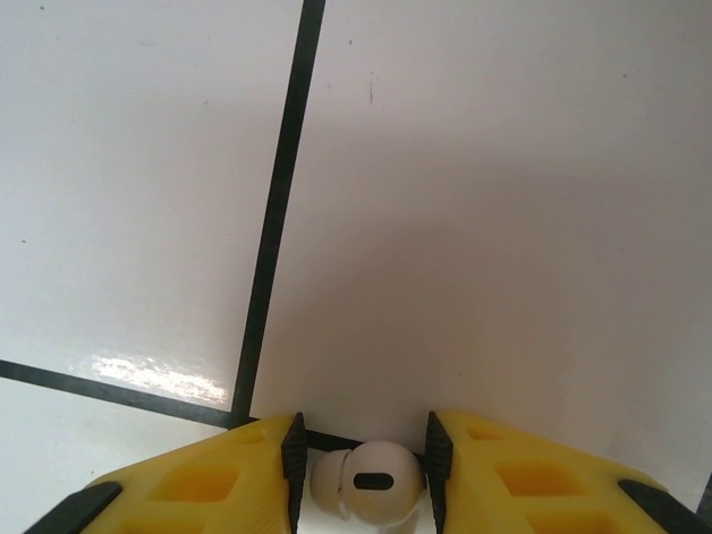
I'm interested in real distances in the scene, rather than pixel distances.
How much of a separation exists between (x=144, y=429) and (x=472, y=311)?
0.074m

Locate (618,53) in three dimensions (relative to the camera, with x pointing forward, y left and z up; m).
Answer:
(0.079, -0.046, 0.038)

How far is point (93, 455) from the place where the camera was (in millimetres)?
97

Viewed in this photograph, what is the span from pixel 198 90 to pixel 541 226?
0.226 feet

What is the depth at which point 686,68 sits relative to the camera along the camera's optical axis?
0.079m

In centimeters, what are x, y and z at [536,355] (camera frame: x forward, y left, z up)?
(8.9, -3.6, -1.8)

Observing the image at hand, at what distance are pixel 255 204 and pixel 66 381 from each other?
57 mm

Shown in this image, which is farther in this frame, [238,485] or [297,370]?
[297,370]

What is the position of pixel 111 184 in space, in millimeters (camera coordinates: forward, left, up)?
(87, 48, 16)

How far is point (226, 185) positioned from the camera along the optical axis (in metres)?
0.086

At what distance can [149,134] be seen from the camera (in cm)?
8.5

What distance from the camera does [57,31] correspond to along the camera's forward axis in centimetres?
8.3

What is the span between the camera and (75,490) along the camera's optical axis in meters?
0.099

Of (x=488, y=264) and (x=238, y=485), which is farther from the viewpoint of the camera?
(x=488, y=264)

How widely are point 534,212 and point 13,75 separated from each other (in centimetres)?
10.2

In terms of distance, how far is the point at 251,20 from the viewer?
3.18 inches

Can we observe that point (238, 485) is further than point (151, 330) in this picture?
No

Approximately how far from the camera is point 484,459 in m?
0.068

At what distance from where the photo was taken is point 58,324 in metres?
0.092

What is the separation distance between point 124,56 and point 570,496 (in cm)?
10.4

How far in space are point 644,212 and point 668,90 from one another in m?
0.022
